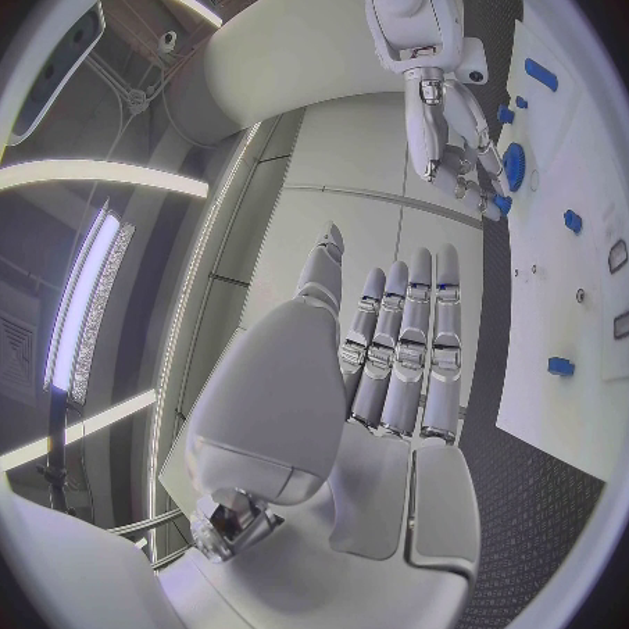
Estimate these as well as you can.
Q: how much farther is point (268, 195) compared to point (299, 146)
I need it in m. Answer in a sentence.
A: With point (299, 146) set to zero depth, point (268, 195) sits at 0.53 m.
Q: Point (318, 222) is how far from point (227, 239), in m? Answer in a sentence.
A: Measured point to point, point (227, 239) and point (318, 222) are 1.27 m apart.
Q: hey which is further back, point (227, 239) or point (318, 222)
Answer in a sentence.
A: Of point (227, 239) and point (318, 222), the more distant from the viewpoint is point (227, 239).
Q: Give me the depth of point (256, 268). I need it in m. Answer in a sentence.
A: The distance from the camera to point (256, 268) is 1.19 m.
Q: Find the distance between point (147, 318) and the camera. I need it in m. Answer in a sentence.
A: Point (147, 318) has a depth from the camera of 1.39 m.
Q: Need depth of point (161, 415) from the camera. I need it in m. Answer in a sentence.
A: Point (161, 415) sits 1.54 m from the camera.
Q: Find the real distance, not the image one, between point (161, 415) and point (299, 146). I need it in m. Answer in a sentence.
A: Going straight from point (161, 415) to point (299, 146) covers 2.50 m.
